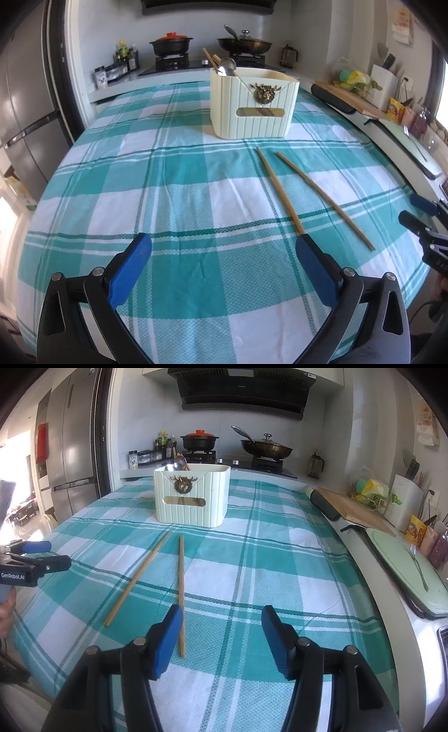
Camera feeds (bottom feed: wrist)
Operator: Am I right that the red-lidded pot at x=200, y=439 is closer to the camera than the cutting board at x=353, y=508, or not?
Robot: No.
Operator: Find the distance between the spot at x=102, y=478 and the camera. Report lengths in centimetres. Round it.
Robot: About 75 cm.
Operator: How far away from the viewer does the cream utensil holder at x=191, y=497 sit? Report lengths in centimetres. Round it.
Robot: It's about 33 cm away.
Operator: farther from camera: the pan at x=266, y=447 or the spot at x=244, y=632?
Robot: The pan at x=266, y=447 is the more distant one.
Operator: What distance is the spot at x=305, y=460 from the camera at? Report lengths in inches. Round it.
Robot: About 41 in from the camera.
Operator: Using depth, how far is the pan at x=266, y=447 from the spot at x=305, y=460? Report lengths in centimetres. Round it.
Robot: It comes to 51 cm.
